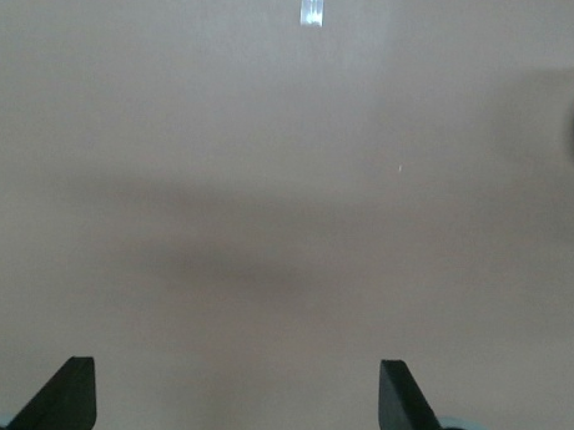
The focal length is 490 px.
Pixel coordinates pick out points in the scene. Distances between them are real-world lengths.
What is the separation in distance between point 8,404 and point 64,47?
1.510 ft

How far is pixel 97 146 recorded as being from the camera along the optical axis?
548 mm

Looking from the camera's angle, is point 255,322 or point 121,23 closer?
point 121,23

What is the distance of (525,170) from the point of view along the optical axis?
0.59 meters

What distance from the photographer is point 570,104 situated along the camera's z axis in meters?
0.57

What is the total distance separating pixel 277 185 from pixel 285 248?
0.262 ft

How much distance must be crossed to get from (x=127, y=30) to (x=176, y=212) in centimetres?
21.4

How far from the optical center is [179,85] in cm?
53.6

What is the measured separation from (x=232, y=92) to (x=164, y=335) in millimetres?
315

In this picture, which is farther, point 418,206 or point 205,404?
point 205,404

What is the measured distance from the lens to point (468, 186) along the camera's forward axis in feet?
1.94

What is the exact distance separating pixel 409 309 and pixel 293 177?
227mm

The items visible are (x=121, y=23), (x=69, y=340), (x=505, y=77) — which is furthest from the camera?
(x=69, y=340)

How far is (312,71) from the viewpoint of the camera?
21.38 inches

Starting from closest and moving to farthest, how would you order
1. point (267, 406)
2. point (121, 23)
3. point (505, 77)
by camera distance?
point (121, 23) < point (505, 77) < point (267, 406)

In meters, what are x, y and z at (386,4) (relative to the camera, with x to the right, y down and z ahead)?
(0.111, -0.236, 0.530)

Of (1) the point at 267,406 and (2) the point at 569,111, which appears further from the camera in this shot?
(1) the point at 267,406

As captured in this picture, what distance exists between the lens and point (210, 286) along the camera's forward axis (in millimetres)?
601

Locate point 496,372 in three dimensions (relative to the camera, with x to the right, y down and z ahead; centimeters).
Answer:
(27.5, 20.7, 65.7)

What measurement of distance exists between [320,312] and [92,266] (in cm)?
28.6

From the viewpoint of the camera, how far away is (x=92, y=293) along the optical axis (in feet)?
1.95

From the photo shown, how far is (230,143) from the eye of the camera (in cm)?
55.7

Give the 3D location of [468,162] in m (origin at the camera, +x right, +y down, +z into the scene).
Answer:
(0.217, -0.063, 0.582)
